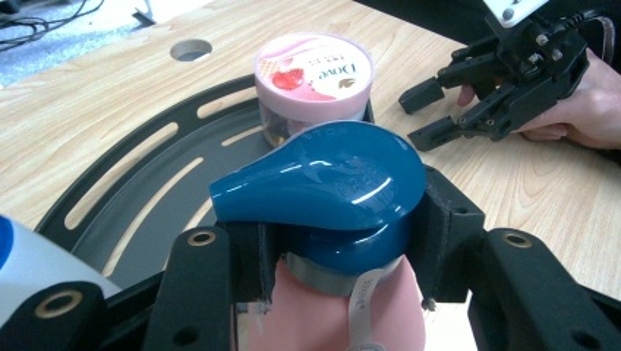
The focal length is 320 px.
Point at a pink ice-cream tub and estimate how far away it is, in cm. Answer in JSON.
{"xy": [314, 66], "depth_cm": 25.1}
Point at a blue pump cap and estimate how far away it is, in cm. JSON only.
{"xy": [8, 234], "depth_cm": 9.6}
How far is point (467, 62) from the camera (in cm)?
28.8
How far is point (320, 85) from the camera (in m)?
0.238
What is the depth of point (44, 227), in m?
0.201
